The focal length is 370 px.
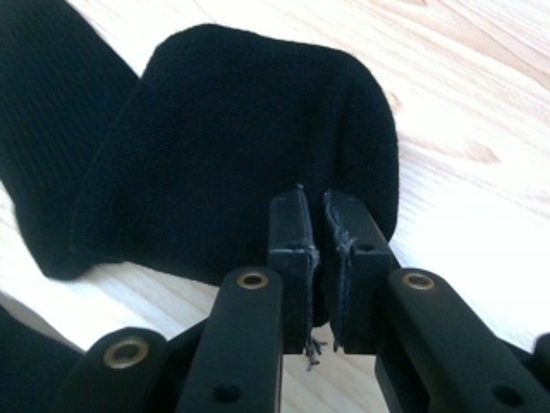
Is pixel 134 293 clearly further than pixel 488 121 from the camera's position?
No

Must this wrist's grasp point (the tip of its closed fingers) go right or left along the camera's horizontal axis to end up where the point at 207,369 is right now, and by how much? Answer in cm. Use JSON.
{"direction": "left", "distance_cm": 1.9}

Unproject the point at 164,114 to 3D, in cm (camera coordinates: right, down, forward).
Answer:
(-4.4, -3.6, 14.8)

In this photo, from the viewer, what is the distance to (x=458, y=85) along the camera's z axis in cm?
18.2

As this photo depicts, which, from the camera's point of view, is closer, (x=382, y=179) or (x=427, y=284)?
(x=427, y=284)

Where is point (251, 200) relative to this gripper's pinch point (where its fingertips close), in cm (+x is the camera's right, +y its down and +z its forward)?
(-1.7, -1.1, 2.1)

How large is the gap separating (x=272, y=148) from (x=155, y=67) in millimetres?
65

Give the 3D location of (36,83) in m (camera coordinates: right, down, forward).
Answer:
(-0.109, -0.056, 0.169)

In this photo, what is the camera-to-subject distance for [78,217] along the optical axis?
0.134 metres

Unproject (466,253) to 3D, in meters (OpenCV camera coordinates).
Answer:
(0.081, 0.020, 0.158)

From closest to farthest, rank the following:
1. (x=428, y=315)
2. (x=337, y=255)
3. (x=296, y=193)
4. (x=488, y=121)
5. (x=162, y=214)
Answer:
(x=428, y=315) → (x=337, y=255) → (x=296, y=193) → (x=162, y=214) → (x=488, y=121)

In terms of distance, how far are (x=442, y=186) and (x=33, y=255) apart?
0.175 meters

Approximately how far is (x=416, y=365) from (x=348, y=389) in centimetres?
9.4

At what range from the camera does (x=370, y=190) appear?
0.387 feet

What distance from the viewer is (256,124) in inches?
5.49

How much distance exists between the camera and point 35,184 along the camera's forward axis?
156mm

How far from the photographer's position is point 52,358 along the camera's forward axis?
135mm

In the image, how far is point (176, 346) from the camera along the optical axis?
0.063 m

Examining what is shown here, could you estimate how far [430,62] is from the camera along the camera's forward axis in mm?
185

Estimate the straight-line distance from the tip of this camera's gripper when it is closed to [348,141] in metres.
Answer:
0.035

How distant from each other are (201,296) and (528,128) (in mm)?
169

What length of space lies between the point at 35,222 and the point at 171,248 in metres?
0.064

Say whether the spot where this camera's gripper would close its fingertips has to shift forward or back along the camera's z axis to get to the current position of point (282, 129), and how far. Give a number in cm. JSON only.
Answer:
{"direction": "forward", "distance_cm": 2.3}

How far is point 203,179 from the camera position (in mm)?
140

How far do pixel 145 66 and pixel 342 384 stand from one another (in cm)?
16.3

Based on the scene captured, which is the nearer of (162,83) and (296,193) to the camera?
(296,193)

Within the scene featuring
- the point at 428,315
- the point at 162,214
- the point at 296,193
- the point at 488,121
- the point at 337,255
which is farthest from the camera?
the point at 488,121
